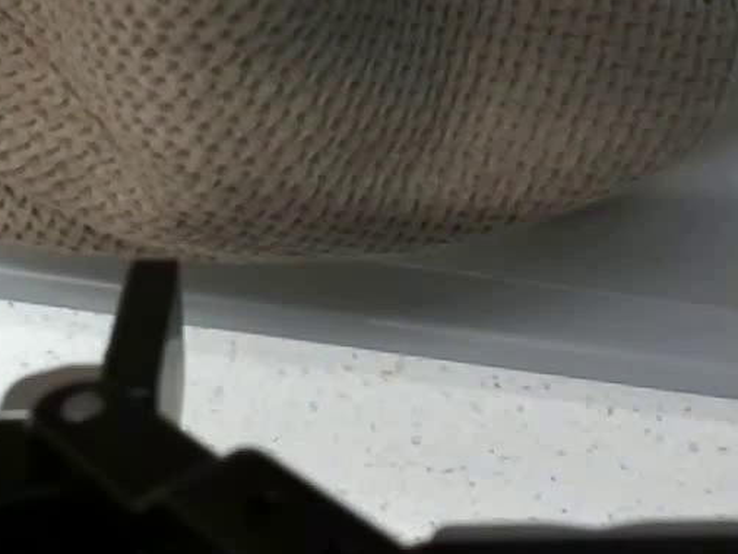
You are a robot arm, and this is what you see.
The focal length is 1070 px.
Estimate how far from the lens pixel (525, 149) is. Roughly is fine. Tell me briefly. Answer: About 23 cm from the camera.
Find the depth of pixel (27, 187). Roughly is fine. Tell me briefly. Answer: The camera is 23 cm from pixel (27, 187).
What depth would a depth sensor at the camera report for pixel (278, 24)? Roughly is fine. Tell me briefly. Answer: Its depth is about 19 cm.
Estimate the camera's range to pixel (338, 410). Roughly is fine. Tell me briefly. Answer: It's about 34 cm away.
